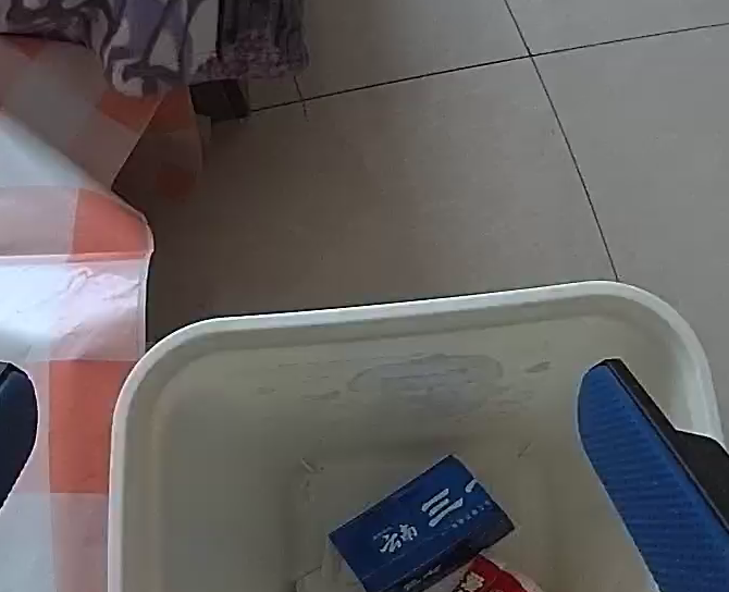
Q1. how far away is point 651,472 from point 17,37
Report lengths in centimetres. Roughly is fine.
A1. Around 47 centimetres

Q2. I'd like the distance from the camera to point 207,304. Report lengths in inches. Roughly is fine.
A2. Around 21 inches

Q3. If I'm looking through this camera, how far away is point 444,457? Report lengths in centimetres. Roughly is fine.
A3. Around 46 centimetres

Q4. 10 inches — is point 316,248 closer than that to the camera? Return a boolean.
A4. False

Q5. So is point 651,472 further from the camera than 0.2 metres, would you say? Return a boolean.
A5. False

